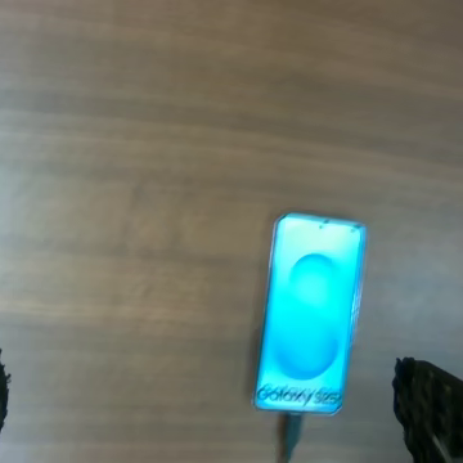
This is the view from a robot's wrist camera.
### The phone @ (x=318, y=246): how far in front of the fingers, along the direction the hand points? [centimeters] Tell me briefly.
Approximately 21 cm.

### The phone @ (x=318, y=246): left or right of the hand? Tell me briefly.
The phone @ (x=318, y=246)? right.

